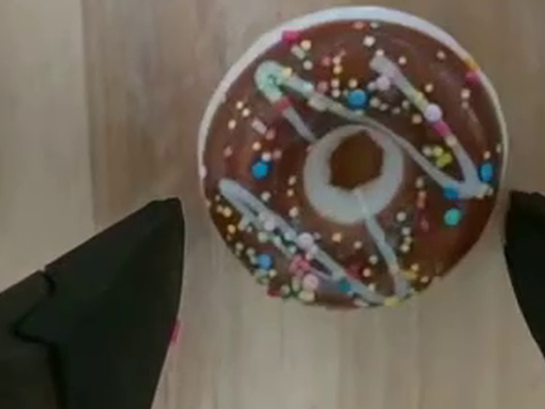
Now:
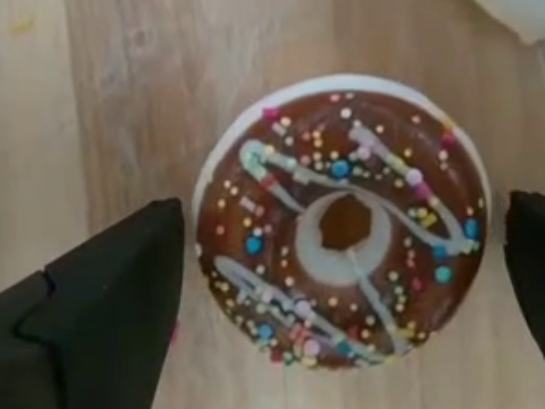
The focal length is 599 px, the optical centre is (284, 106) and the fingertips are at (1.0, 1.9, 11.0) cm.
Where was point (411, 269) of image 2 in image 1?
[420, 210]
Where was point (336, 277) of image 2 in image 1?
[341, 213]
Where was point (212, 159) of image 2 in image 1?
[226, 80]
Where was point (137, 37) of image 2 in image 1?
out of view
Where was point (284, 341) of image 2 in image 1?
[283, 273]
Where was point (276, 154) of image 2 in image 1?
[293, 77]
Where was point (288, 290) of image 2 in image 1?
[291, 220]
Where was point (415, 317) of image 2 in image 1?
[419, 260]
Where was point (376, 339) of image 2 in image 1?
[377, 279]
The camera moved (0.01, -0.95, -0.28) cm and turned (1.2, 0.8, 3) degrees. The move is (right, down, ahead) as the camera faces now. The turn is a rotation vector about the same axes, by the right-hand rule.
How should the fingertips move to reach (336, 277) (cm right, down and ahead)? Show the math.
In image 1: (341, 213)
Lens distortion: small
Corrected for the turn = (341, 213) rotated by (-1.2, -0.8, -3) degrees = (339, 223)
Shift in y = 223 - 277 = -54 px
Pixels from centre = 223 - 106 = 117 px
Depth = (focal length * move down - pixels from centre * move ahead) / shift = (599 * (-0.95) - 117 * (-0.28)) / (-54) = (-569.05 - (-32.76)) / (-54) = -536.29 / (-54) = 9.9 cm
Right of the camera = (x - centre x) * depth / focal length = (336 - 284) * 9.9 / 599 = 0.9 cm
Down from the camera = (y - centre y) * depth / focal length = (277 - 106) * 9.9 / 599 = 2.8 cm
Offset = (right, down, depth) - fingertips = (0.9, 2.8, 9.9) - (1.0, 1.9, 11.0) = (-0.1, 0.9, -1.1) cm
Is that point where the fingertips would close? yes
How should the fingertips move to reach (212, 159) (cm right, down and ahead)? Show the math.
In image 1: (226, 80)
Lens distortion: small
Corrected for the turn = (226, 80) rotated by (-1.2, -0.8, -3) degrees = (217, 96)
Shift in y = 96 - 159 = -63 px
Pixels from centre = 96 - 106 = -10 px
Depth = (focal length * move down - pixels from centre * move ahead) / shift = (599 * (-0.95) - (-10) * (-0.28)) / (-63) = (-569.05 - 2.8) / (-63) = -571.85 / (-63) = 9.1 cm
Right of the camera = (x - centre x) * depth / focal length = (212 - 284) * 9.1 / 599 = -1.1 cm
Down from the camera = (y - centre y) * depth / focal length = (159 - 106) * 9.1 / 599 = 0.8 cm
Offset = (right, down, depth) - fingertips = (-1.1, 0.8, 9.1) - (1.0, 1.9, 11.0) = (-2.1, -1.1, -1.9) cm
Is that point where the fingertips would close? maybe
